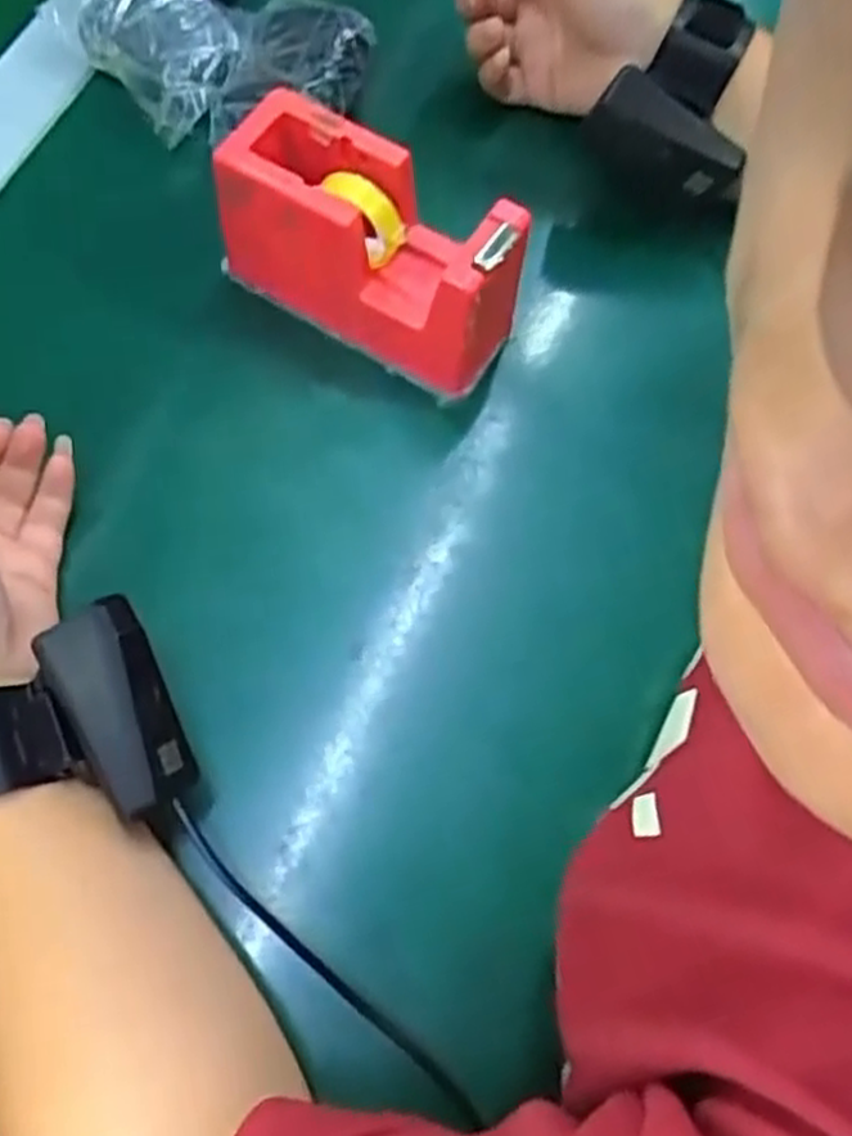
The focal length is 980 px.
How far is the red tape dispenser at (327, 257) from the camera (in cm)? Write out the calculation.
Endpoints: (212, 166), (514, 317)
Real size ~ 14.6 cm
Apparent size = sqrt((514 - 212)**2 + (317 - 166)**2) = 338 px
Depth = focal length * real size / apparent size = 980 * 14.6 / 338 = 42.3 cm
